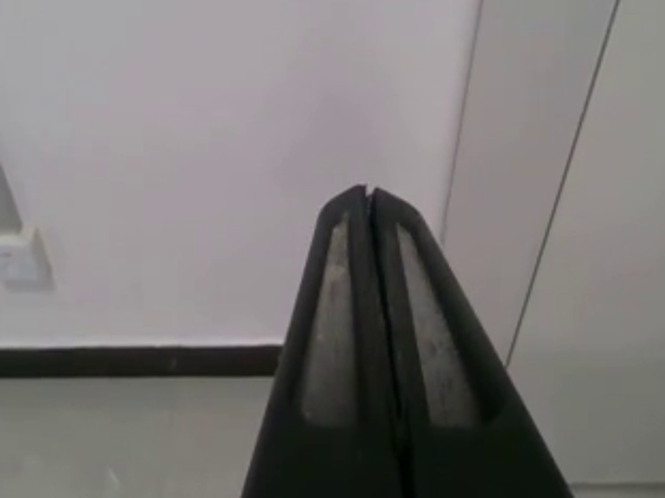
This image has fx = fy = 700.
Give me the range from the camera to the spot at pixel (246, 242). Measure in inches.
Estimated at 35 in.

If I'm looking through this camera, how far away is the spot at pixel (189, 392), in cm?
Close to 103 cm.

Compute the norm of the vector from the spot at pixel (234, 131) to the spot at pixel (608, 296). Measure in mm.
I get 427 mm.

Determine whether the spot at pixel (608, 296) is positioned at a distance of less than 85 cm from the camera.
yes

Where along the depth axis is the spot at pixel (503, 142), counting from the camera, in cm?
64 cm or so.

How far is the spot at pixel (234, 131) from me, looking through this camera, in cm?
It's 78 cm away.

